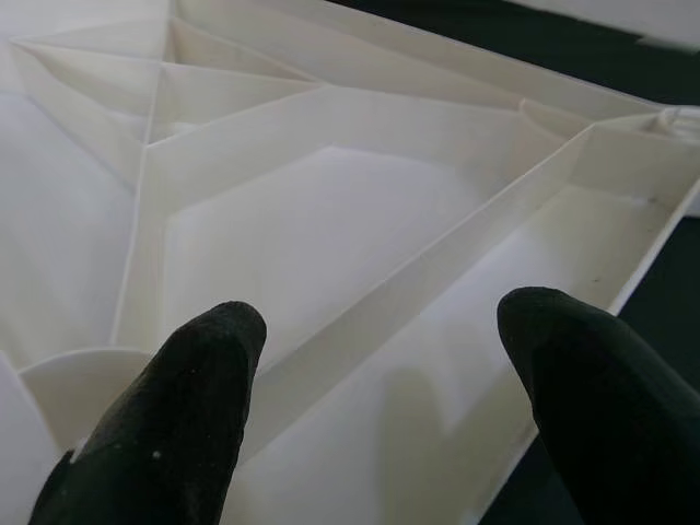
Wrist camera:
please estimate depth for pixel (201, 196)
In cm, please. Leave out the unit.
20.6

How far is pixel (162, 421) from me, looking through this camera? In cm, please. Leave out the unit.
6.1

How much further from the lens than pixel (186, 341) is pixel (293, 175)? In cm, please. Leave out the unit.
15.5

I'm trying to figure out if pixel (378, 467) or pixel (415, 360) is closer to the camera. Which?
pixel (378, 467)

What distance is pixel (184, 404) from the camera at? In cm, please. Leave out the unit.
6.4

